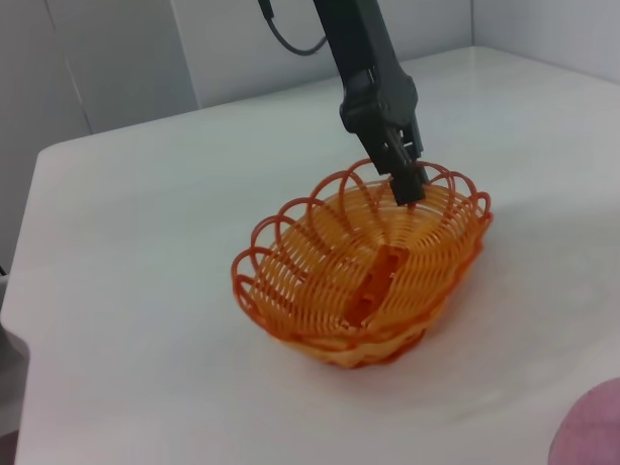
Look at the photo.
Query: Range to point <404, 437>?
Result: 0.263 m or so.
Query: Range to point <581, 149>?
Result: 0.492 m or so.
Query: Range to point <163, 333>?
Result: 0.362 m or so.
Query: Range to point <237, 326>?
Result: 0.356 m or so.
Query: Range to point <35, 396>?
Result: 0.331 m or so.
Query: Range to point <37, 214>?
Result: 0.560 m or so.
